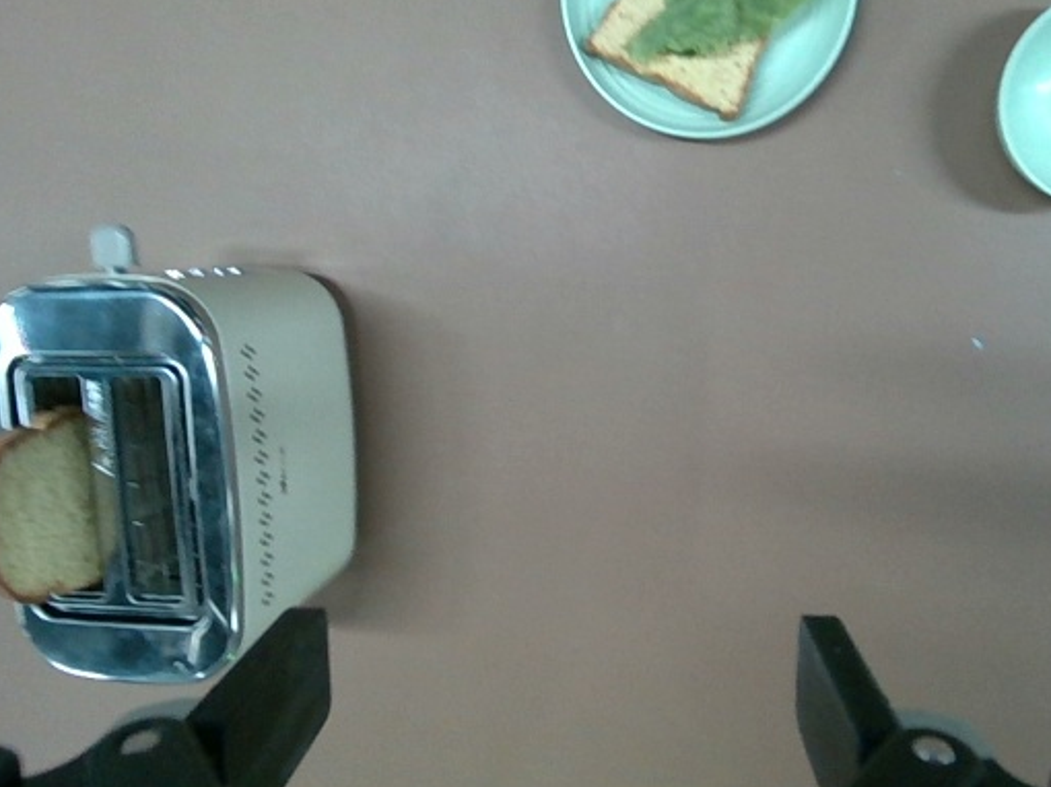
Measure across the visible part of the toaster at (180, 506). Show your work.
True size ~ 25.1 cm
Edges: (158, 274), (197, 678)
Apparent size = sqrt((197 - 158)**2 + (678 - 274)**2) = 406 px
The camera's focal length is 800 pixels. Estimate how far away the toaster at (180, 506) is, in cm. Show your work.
Distance = focal length * true size / apparent size = 800 * 25.1 / 406 = 49.5 cm
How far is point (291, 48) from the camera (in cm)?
60.2
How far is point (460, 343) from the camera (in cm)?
61.6
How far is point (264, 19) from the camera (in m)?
0.601
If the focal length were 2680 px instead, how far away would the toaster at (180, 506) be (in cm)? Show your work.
Distance = focal length * true size / apparent size = 2680 * 25.1 / 406 = 165.7 cm
